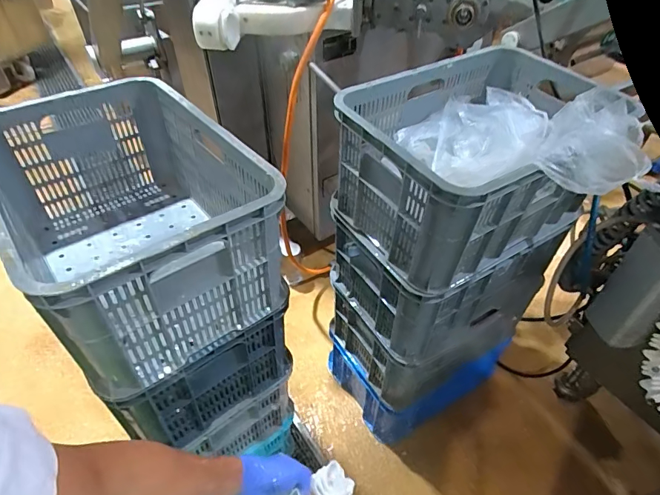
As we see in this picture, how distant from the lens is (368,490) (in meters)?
1.253

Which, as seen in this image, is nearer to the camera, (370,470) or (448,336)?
(448,336)

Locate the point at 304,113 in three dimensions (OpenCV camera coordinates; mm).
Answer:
(-86, -448, 1390)

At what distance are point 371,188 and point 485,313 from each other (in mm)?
498

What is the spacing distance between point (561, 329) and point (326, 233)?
1.007 metres

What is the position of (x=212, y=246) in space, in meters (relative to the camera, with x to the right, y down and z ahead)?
(-0.161, -0.002, 0.568)

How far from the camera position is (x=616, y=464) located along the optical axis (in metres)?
1.287

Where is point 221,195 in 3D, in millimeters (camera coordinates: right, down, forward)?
(-239, -113, 912)

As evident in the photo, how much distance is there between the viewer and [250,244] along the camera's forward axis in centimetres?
63.9

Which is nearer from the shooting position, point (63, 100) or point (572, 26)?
point (63, 100)

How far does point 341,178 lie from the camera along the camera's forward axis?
34.93 inches

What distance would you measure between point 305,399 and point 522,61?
1210 mm

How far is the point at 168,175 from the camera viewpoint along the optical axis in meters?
1.013

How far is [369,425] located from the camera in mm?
1367

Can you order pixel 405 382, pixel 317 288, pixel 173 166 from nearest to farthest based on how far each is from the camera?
pixel 173 166, pixel 405 382, pixel 317 288

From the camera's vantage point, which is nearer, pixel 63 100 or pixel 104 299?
pixel 104 299

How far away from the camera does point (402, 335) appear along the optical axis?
927 mm

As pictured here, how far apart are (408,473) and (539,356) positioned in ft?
2.230

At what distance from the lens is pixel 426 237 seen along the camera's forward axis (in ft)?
2.388

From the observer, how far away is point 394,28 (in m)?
1.281

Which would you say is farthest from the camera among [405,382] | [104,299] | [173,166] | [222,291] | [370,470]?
[370,470]

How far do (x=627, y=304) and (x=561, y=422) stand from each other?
0.875 m

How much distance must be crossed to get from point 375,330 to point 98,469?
77.6 cm
